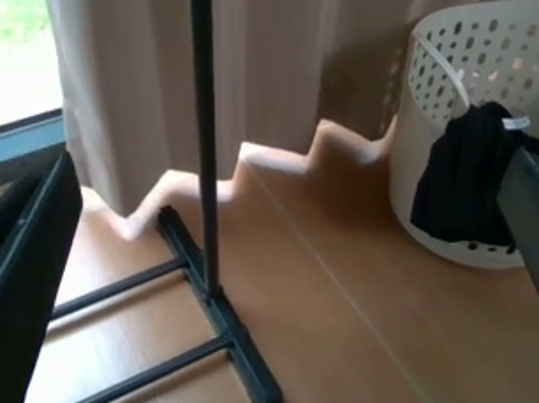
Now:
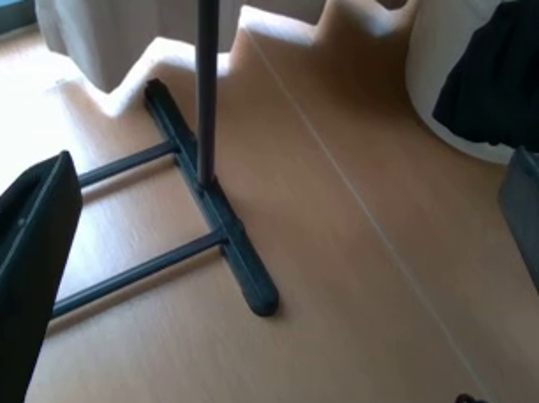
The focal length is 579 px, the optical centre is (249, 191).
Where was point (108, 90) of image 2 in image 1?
[126, 215]
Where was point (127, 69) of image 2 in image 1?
[143, 196]
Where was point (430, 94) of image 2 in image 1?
[407, 203]
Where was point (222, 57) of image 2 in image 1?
[224, 183]
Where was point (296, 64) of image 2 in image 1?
[292, 190]
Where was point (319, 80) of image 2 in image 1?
[314, 203]
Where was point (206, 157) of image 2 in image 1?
[212, 268]
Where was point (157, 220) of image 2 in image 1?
[168, 330]
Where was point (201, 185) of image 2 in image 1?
[208, 294]
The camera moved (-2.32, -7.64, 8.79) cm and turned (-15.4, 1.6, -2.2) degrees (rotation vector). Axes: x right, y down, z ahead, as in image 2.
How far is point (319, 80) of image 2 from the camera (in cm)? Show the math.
Match in image 1: (314, 203)
Lens distortion: small
With the camera's turn undone = (314, 203) rotated by (15.4, -1.6, 2.2) degrees = (302, 47)
Disparity in y = 47 - 80 = -33 px
Pixels from centre = 47 - 191 = -144 px
Depth = (focal length * move down - pixels from centre * move ahead) / disparity = (579 * (-7.64) - (-144) * 8.79) / (-33) = (-4423.56 - (-1265.76)) / (-33) = -3157.8 / (-33) = 95.7 cm
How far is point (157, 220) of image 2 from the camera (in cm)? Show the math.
Match in image 1: (168, 330)
Lens distortion: small
With the camera's turn undone = (168, 330) rotated by (15.4, -1.6, 2.2) degrees = (152, 169)
Disparity in y = 169 - 220 = -51 px
Pixels from centre = 169 - 191 = -22 px
Depth = (focal length * move down - pixels from centre * move ahead) / disparity = (579 * (-7.64) - (-22) * 8.79) / (-51) = (-4423.56 - (-193.38)) / (-51) = -4230.18 / (-51) = 82.9 cm
